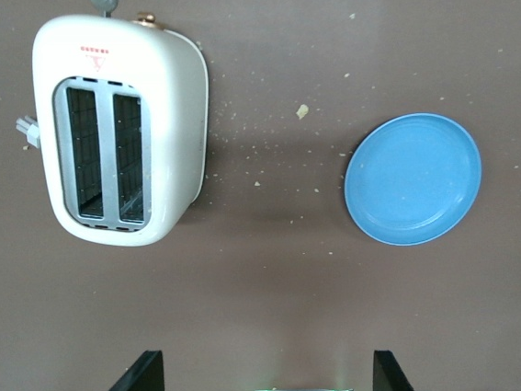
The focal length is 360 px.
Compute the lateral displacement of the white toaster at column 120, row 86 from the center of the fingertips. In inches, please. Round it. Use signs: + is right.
-6

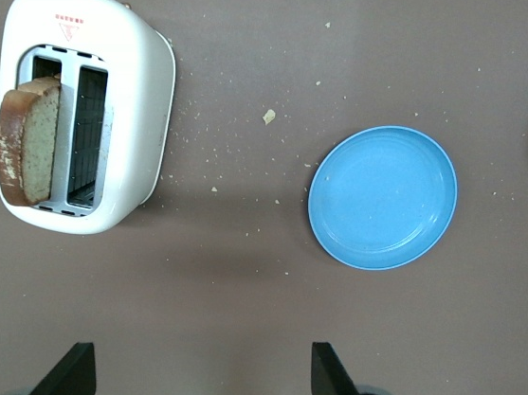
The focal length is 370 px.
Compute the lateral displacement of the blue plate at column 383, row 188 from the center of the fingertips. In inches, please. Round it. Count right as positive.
+9

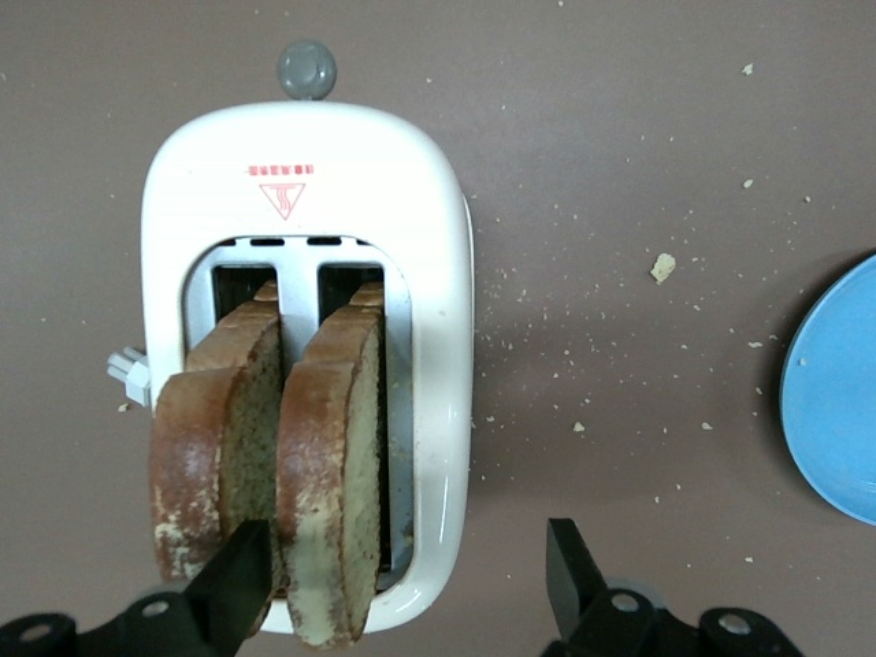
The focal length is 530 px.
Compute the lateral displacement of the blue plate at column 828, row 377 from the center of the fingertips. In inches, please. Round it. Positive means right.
+11

